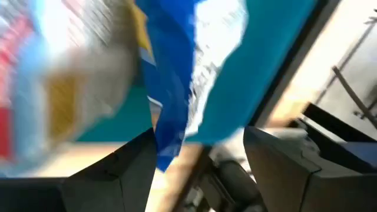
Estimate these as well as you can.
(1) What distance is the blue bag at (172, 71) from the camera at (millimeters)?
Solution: 81 millimeters
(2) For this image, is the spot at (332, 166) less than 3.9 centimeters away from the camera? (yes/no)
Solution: no
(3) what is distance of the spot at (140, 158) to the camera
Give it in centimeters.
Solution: 7.7 centimeters
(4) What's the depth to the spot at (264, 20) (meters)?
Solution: 0.166 meters
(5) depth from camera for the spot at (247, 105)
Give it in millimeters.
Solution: 170 millimeters
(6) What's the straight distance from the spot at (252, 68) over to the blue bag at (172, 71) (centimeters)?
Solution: 11.2 centimeters
